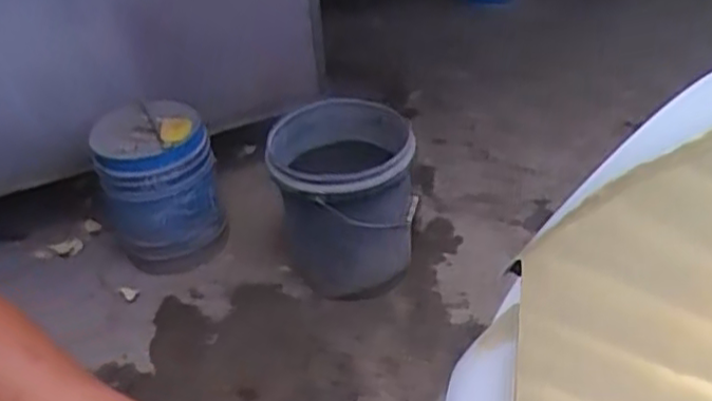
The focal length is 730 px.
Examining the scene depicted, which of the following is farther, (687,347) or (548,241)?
(548,241)

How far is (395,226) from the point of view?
1385mm

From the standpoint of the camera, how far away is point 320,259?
145.3 cm

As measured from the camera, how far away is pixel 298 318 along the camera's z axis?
4.796 ft

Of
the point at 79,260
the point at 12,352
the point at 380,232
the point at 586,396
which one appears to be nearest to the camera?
the point at 12,352

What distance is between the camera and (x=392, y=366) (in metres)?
1.39

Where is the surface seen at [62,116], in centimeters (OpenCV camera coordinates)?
(-60.6, -17.4, 151.8)

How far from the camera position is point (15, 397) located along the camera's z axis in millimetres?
335

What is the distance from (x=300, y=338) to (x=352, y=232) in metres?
0.26

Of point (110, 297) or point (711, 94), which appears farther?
point (110, 297)

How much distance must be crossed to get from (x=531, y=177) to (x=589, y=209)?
0.96 meters

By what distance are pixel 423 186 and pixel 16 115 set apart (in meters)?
0.86

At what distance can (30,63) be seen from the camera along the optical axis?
4.985 feet

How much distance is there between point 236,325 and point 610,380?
117.2 cm

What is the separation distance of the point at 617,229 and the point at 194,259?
1.15 meters

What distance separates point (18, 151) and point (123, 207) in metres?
0.23

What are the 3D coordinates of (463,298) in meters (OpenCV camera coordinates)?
(0.217, 0.197, 1.482)

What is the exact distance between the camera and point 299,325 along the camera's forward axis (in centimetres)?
146.7

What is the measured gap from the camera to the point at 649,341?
1.560ft

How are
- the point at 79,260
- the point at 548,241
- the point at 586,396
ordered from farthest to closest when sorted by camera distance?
1. the point at 79,260
2. the point at 548,241
3. the point at 586,396

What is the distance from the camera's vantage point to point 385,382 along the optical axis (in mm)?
1410

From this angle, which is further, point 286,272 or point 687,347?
point 286,272

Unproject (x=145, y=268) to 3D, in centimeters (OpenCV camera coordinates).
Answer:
(-47.2, 15.2, 164.2)
